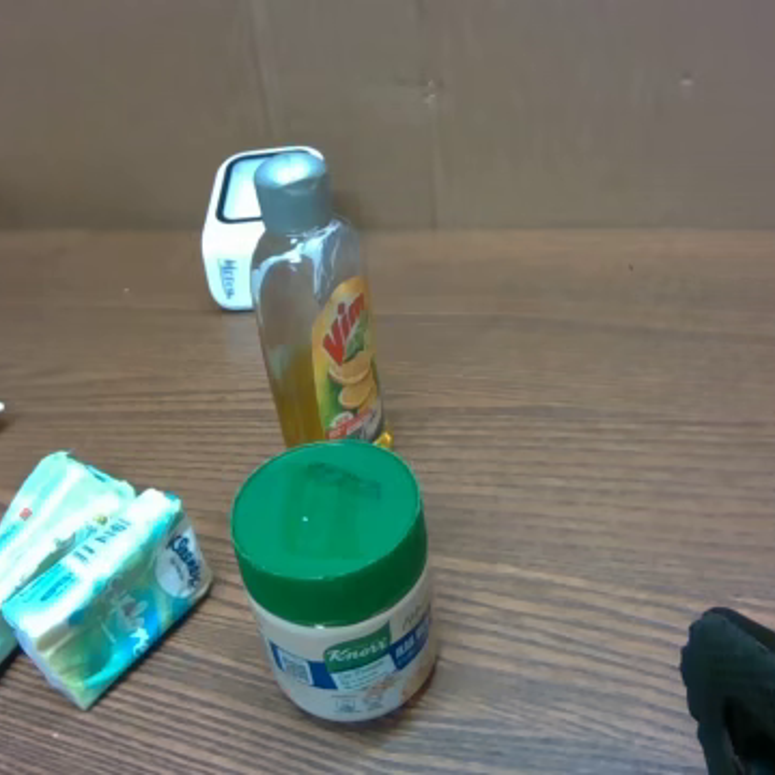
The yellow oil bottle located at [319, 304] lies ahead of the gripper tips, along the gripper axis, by 21.6 cm.
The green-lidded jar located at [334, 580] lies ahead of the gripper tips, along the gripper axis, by 9.4 cm.
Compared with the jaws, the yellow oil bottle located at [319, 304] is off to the left.
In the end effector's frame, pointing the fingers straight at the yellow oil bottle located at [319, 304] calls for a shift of 1.6 cm left and 2.3 cm down.
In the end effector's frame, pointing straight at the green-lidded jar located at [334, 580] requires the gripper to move down.
